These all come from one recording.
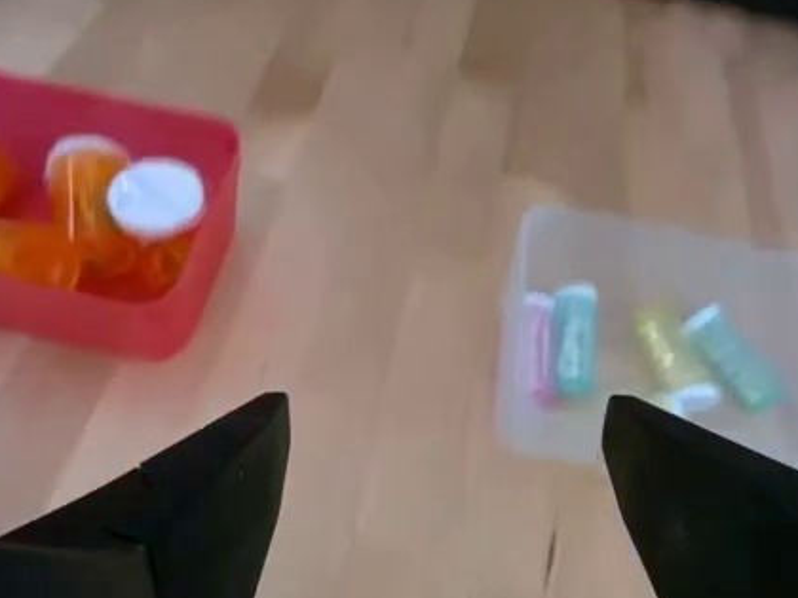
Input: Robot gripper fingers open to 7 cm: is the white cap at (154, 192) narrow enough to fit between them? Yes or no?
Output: yes
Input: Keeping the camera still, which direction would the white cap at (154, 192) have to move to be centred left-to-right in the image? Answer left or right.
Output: right
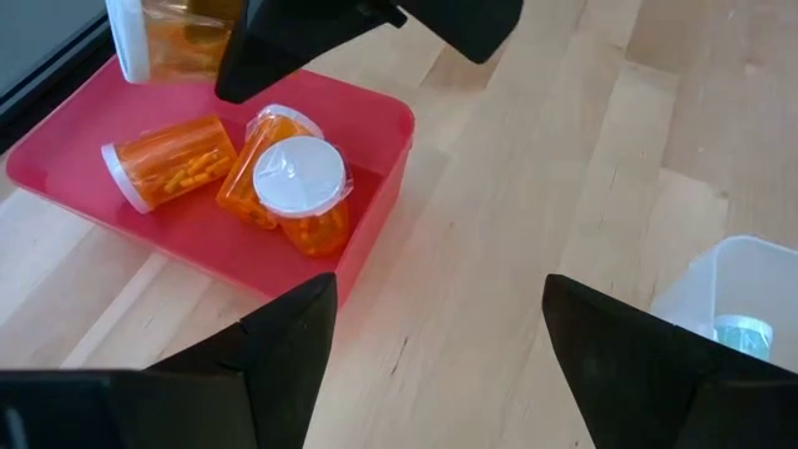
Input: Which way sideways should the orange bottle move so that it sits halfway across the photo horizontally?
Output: right
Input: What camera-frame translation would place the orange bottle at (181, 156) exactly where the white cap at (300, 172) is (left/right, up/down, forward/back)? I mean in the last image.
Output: right by 8.4 cm; down by 1.6 cm; back by 4.3 cm
